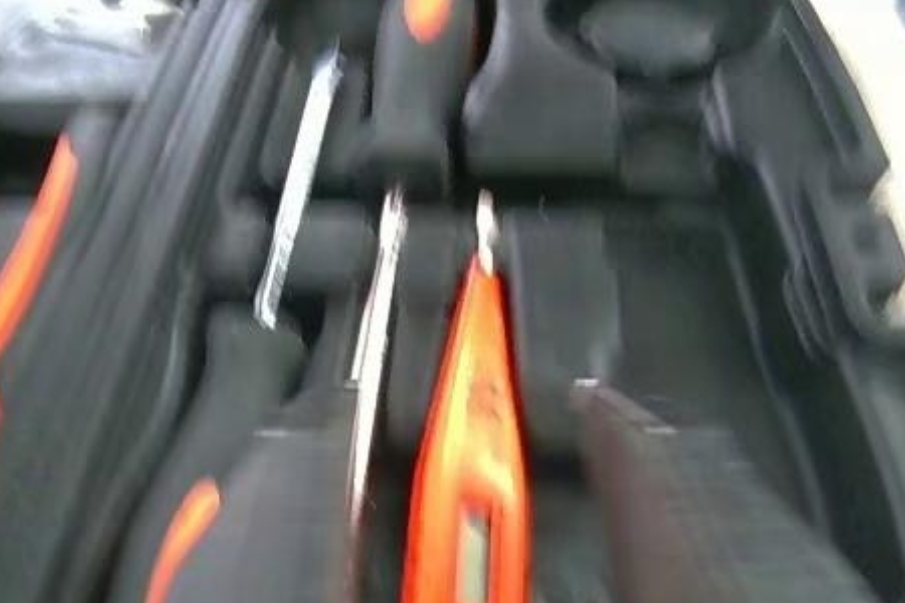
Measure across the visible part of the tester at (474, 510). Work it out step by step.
Physical size ≈ 1.8 cm
Opposite edges: (410, 506), (528, 514)
Size in the image = sqrt((528 - 410)^2 + (514 - 506)^2) = 118 px
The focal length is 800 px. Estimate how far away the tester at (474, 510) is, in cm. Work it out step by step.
Distance from the camera = focal length * physical size / size in the image = 800 * 1.8 / 118 = 12.2 cm
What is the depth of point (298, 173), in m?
0.18
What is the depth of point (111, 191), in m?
0.17
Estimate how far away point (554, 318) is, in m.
0.15
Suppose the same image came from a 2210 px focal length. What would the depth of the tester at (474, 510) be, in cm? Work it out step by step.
Distance from the camera = focal length * physical size / size in the image = 2210 * 1.8 / 118 = 33.7 cm
